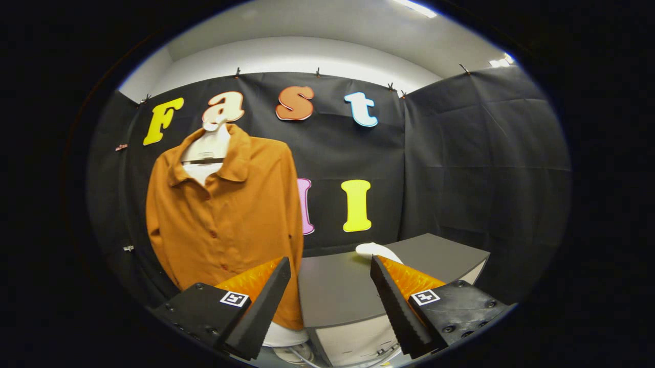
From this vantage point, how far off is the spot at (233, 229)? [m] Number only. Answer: 0.314
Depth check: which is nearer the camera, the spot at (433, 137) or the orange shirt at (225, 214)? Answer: orange shirt at (225, 214)
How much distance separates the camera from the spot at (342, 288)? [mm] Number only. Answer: 322
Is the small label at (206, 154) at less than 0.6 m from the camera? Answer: yes
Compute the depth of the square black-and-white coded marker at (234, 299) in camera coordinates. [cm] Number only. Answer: 5.9
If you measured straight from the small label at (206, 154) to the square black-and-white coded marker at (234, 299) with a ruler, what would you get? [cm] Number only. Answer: 38.5
